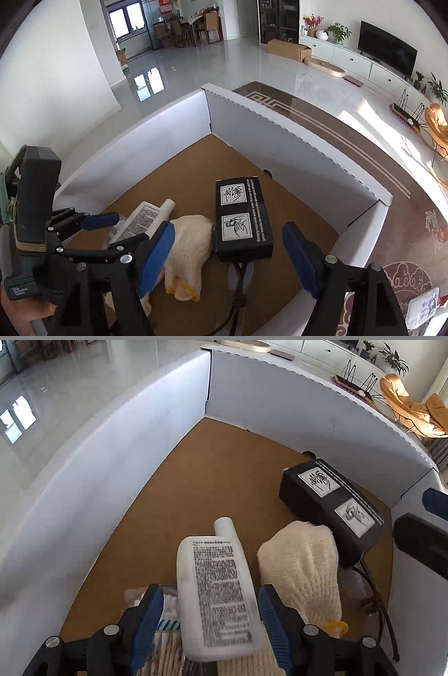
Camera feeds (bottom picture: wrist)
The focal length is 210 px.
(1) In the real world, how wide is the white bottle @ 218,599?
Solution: 4.6 cm
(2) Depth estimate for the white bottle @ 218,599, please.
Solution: 11.9 cm
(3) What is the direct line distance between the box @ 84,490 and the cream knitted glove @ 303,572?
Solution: 16.3 cm
